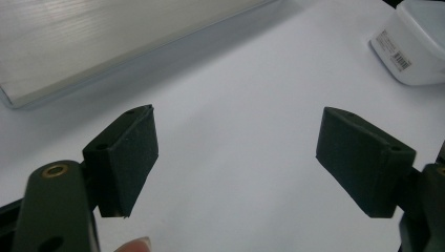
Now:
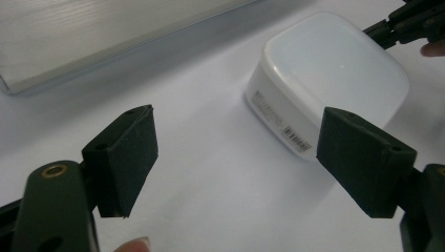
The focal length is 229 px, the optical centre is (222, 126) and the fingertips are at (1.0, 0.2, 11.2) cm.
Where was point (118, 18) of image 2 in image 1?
[115, 32]
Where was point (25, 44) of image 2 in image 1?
[27, 61]
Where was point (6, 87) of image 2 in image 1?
[10, 102]
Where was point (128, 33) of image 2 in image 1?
[126, 45]
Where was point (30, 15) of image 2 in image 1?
[31, 33]
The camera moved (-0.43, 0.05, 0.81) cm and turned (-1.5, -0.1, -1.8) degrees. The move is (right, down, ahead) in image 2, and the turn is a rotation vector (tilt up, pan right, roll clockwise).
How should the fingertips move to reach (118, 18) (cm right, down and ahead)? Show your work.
In image 1: (115, 32)
Lens distortion: small
Corrected for the turn = (115, 32) rotated by (1.5, 0.1, 1.8) degrees = (117, 22)
Parallax in y = 22 − 18 = 4 px, too small to triangulate
Depth ≈ 22.7 cm
Right of the camera ≈ -10.5 cm
Down from the camera ≈ -10.8 cm
From the fingertips = (right, down, depth) − fingertips = (-10.5, -10.8, 22.7) − (1.0, 0.2, 11.2) = (-11.5, -11.0, 11.5) cm
Would closing now pinch that exact spot? no
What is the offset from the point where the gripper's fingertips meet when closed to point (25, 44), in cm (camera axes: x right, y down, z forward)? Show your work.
In image 1: (27, 61)
Lens distortion: small
Corrected for the turn = (27, 61) rotated by (1.5, 0.1, 1.8) degrees = (28, 48)
Parallax in y = 48 − 44 = 4 px, too small to triangulate
Depth ≈ 19.0 cm
Right of the camera ≈ -16.5 cm
Down from the camera ≈ -6.9 cm
From the fingertips = (right, down, depth) − fingertips = (-16.5, -6.9, 19.0) − (1.0, 0.2, 11.2) = (-17.5, -7.1, 7.8) cm
Would closing now pinch that exact spot? no
